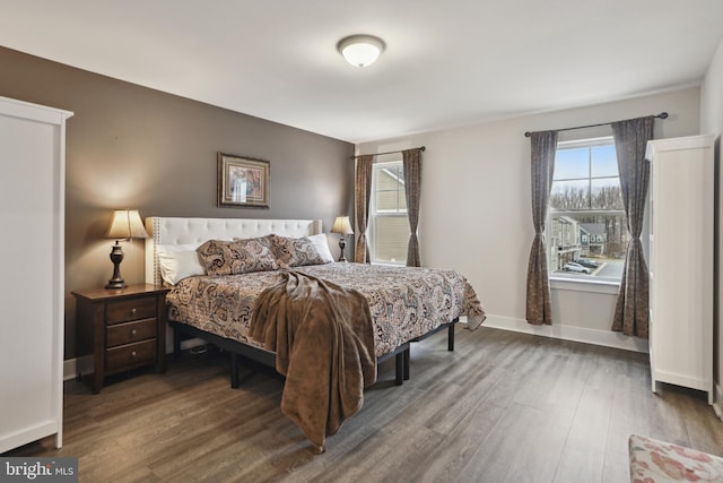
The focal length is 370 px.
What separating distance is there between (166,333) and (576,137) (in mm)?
4606

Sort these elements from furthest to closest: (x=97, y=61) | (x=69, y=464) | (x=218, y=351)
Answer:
(x=218, y=351) → (x=97, y=61) → (x=69, y=464)

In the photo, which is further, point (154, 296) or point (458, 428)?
point (154, 296)

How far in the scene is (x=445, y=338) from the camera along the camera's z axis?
4117 mm

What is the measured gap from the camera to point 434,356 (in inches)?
139

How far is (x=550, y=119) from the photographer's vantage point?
4164 millimetres

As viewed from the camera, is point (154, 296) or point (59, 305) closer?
point (59, 305)

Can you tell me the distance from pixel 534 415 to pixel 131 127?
4034 mm

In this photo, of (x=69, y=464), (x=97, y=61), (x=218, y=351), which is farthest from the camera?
(x=218, y=351)

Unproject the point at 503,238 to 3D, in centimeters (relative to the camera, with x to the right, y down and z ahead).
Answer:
(173, -4, 454)

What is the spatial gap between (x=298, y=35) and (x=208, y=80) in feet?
4.05

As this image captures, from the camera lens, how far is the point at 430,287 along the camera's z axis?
3.12 meters

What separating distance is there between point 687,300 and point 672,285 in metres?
0.13

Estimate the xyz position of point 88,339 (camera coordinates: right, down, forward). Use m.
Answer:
(-2.29, 0.82, 3.11)

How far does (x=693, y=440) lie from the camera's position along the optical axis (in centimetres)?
213

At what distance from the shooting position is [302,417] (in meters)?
1.99

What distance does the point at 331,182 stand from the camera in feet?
18.2

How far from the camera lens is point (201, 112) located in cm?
394

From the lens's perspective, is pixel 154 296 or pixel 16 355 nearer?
pixel 16 355

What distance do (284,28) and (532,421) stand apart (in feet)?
9.94

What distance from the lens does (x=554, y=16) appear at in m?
2.33

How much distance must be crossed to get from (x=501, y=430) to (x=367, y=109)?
132 inches

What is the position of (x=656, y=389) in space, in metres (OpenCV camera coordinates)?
(2.22, 1.11, 2.79)
